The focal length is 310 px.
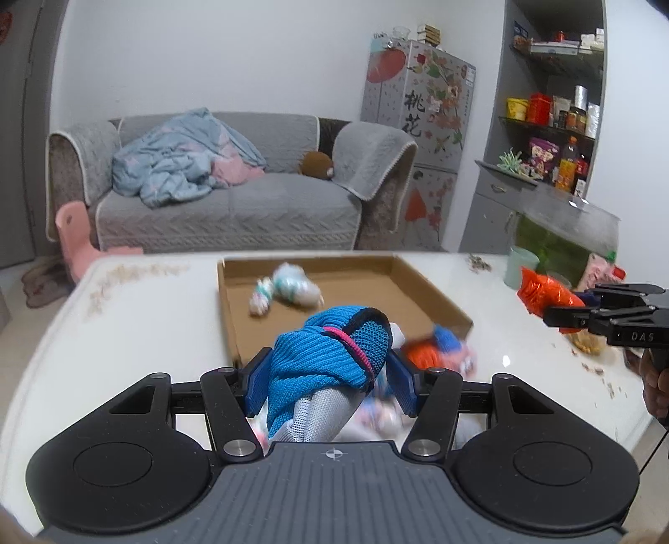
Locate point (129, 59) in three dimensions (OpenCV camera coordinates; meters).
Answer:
(-1.147, -1.260, 1.122)

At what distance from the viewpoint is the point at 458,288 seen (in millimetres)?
609

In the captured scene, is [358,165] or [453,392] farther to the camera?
[358,165]

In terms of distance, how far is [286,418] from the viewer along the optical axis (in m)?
0.120

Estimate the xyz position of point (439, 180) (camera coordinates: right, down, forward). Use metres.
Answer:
(0.615, -0.606, 1.688)

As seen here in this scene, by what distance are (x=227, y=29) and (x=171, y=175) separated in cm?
101.7

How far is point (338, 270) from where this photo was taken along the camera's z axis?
0.553 metres

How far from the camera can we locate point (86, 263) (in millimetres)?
865

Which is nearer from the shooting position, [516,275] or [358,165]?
[516,275]

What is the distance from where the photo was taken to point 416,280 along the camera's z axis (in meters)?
0.524

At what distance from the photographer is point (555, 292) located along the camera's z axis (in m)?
0.224

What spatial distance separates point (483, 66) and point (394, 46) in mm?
537

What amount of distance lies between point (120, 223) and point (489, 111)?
74.53 inches

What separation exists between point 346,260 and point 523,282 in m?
0.343

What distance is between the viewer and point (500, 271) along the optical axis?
2.399ft

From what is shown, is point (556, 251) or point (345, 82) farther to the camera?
point (345, 82)

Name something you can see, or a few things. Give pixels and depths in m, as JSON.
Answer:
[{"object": "shallow cardboard tray", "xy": [376, 288], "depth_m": 0.548}]

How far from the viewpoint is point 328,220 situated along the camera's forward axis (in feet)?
4.363
